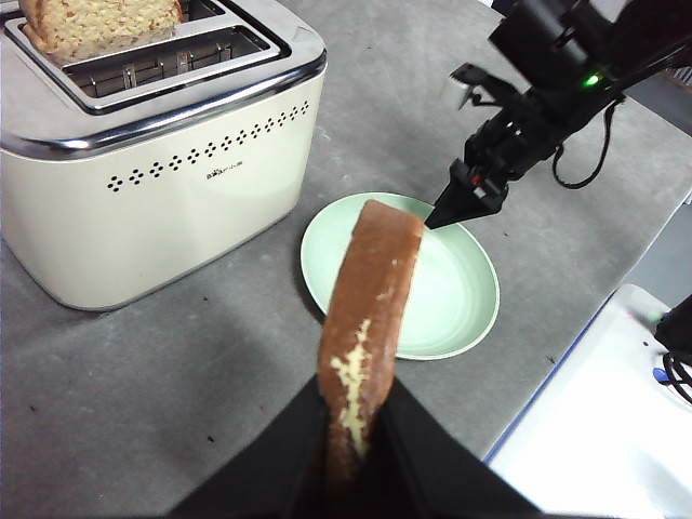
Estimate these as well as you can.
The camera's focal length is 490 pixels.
depth from camera for the spot at 508,118
No need to be exact. Roughly 43 centimeters.
Could you estimate how far the spot at 248,138 is from the camera? No need to be exact. Maybe 36 centimeters.
What's the depth of the spot at 178,277 in this frame? No need to be exact. I'd estimate 43 centimeters.
Estimate depth: the spot at 557,399. No need to be exact. Depth: 46 centimeters.
Check: the spot at 198,338 nearer than 80 centimeters to camera? Write 1 for yes and 0 for no. 1
Assess if the spot at 282,333 is at a larger distance from the camera than the spot at 117,242. Write 1 for yes and 0 for no. 1
